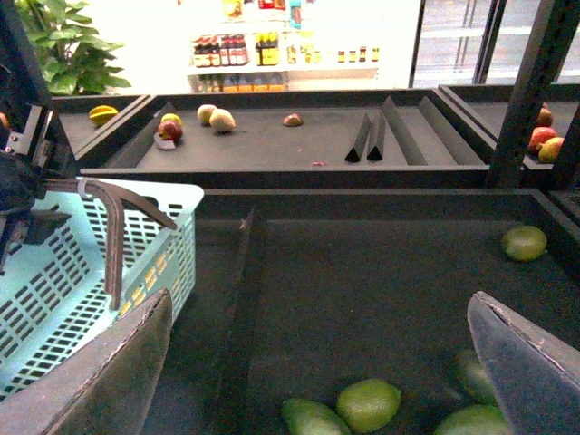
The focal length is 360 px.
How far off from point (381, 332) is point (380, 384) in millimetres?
134

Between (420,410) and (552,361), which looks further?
(420,410)

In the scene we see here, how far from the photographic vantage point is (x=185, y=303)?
0.630m

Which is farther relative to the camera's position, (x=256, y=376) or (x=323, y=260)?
(x=323, y=260)

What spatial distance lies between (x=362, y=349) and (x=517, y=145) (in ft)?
1.825

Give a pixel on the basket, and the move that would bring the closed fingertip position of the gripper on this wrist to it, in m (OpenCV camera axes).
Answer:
[54,273], offset (-0.405, 0.064, 0.503)

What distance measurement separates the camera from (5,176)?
0.967 feet

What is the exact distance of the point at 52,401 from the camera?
6.1 cm

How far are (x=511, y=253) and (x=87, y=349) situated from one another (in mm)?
775

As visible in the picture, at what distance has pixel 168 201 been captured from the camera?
0.570 meters

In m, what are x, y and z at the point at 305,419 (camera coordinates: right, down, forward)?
(0.018, 0.228, 0.415)

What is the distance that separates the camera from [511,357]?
82mm

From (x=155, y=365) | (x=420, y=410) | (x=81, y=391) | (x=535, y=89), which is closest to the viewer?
(x=81, y=391)

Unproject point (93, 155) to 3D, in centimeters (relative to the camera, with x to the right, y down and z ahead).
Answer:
(-55.3, -18.7, 100.9)

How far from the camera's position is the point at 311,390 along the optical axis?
1.635ft

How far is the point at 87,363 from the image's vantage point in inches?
2.72

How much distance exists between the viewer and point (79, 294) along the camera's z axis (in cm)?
63.6

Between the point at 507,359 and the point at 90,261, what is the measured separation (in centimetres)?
72.5
